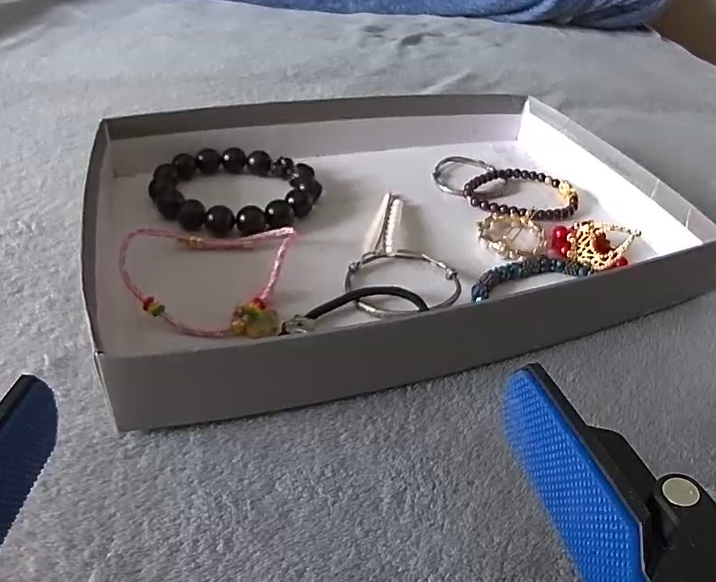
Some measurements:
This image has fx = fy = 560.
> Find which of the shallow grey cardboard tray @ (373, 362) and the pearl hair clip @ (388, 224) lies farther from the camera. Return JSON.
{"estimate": "pearl hair clip"}
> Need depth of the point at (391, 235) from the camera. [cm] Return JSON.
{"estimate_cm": 27.2}
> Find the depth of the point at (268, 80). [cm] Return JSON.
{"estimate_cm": 46.3}
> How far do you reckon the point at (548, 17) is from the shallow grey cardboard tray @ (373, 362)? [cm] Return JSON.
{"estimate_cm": 93.3}
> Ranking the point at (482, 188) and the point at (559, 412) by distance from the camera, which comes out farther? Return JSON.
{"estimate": "point at (482, 188)"}
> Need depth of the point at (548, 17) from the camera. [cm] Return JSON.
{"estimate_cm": 88.6}
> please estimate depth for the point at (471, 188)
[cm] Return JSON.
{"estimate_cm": 31.1}
